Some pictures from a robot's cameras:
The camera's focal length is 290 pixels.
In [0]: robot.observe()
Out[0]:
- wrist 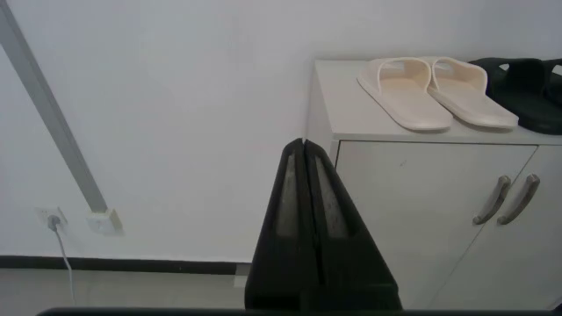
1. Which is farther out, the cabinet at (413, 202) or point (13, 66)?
Point (13, 66).
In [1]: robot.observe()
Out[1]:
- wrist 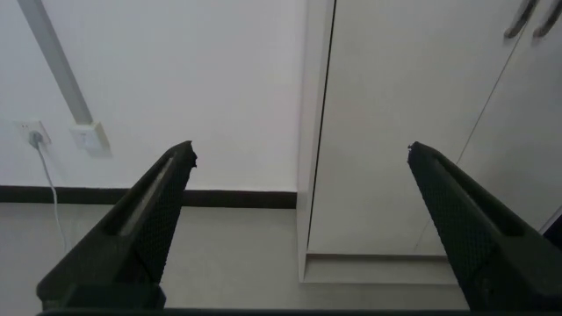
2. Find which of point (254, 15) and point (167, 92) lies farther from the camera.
Point (167, 92).
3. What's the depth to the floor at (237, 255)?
0.739 m.
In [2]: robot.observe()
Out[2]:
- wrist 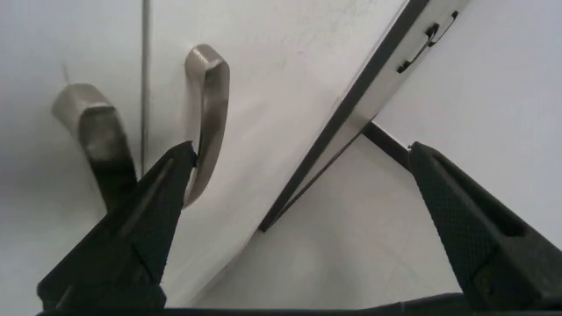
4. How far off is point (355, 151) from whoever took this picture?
1.321 m.
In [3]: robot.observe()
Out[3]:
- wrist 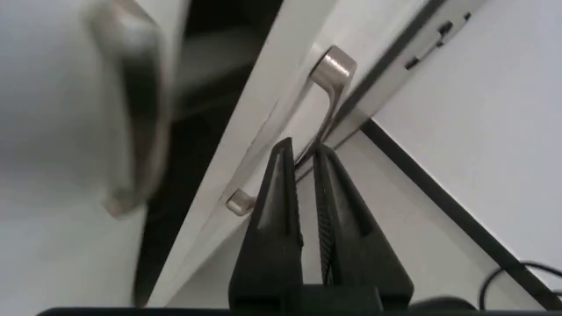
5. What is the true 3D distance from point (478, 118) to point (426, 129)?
0.194 m.
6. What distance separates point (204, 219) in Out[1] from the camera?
0.808 m.
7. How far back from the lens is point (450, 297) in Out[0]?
0.536 m.
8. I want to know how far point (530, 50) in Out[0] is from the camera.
0.534 m.
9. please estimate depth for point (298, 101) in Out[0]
0.575 m.
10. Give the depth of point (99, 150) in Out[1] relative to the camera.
0.730 m.
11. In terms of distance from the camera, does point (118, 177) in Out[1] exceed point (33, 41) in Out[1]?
Yes.
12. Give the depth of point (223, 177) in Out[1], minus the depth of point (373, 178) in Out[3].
-0.492 m.
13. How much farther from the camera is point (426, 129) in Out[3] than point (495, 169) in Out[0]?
0.874 m.
